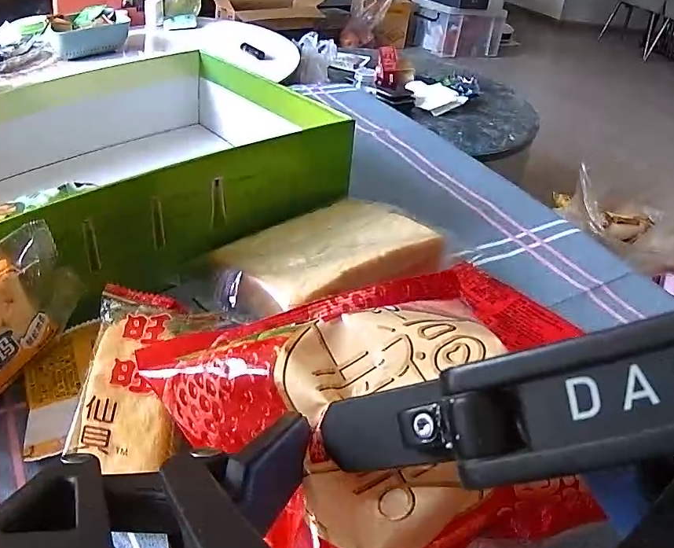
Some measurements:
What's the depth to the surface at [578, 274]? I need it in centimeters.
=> Depth: 34.3 centimeters.
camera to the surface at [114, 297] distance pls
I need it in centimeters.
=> About 24.3 centimeters from the camera.
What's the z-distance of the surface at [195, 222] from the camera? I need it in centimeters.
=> I'd estimate 30.1 centimeters.
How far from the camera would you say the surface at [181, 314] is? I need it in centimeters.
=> It's 24.3 centimeters away.
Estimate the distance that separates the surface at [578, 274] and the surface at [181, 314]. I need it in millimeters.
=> It's about 237 millimeters.
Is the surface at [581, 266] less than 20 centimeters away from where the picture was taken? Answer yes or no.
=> no
